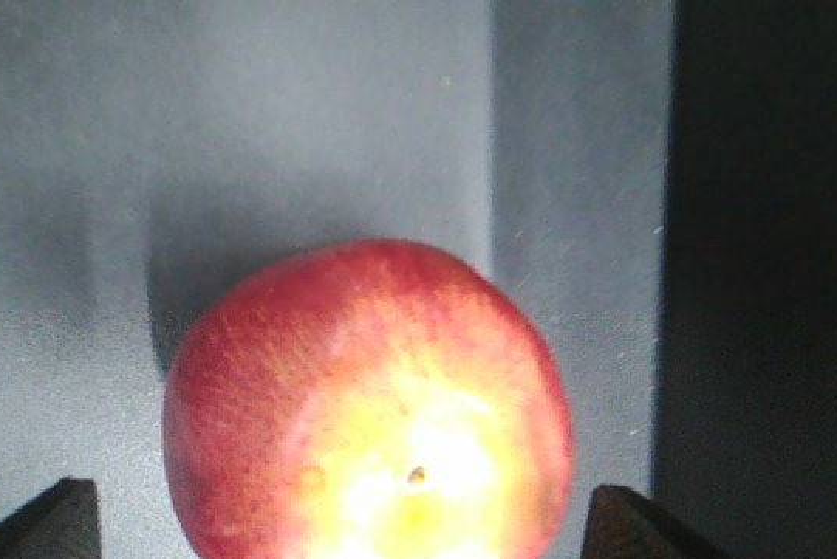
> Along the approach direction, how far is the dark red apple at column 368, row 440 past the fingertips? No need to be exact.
1 centimetre ahead.
